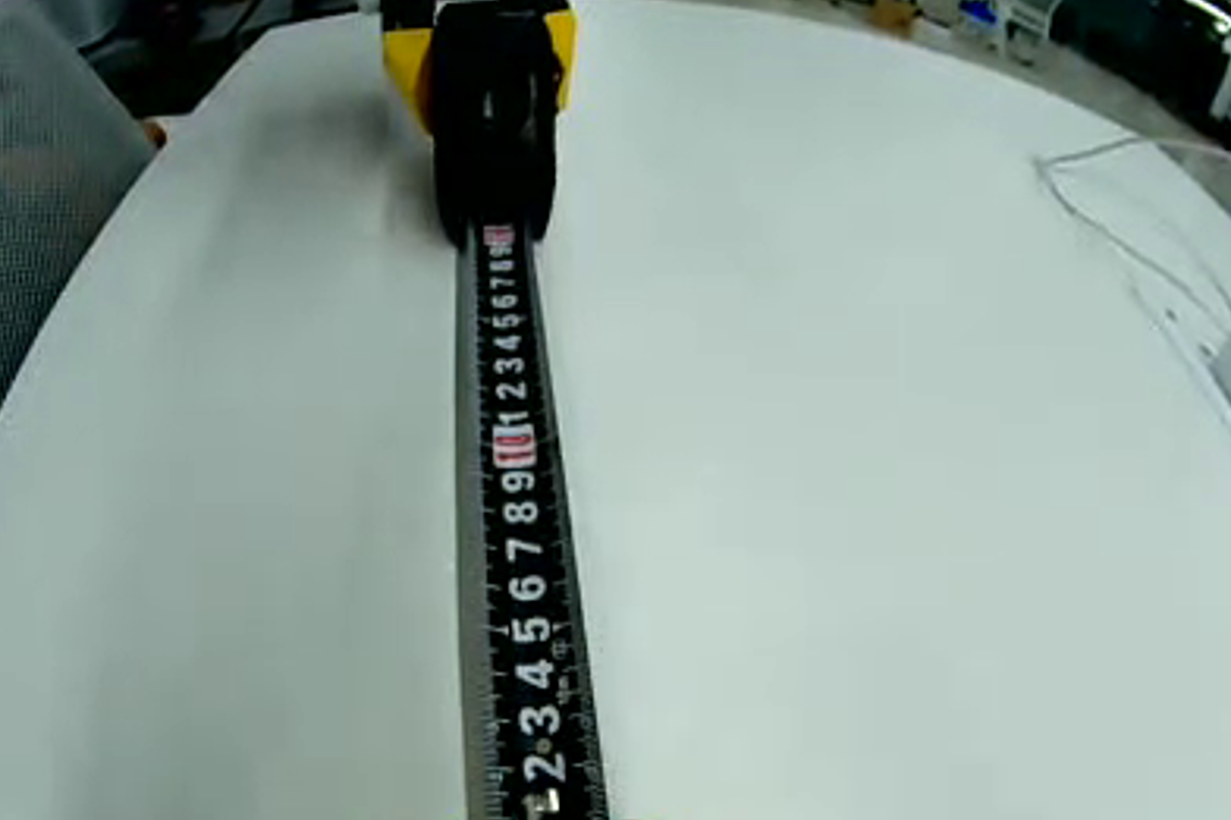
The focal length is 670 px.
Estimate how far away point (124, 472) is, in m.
0.172
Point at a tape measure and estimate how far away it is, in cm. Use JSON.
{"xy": [541, 802], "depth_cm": 12.0}
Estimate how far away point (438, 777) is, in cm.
13.4
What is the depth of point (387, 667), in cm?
14.7
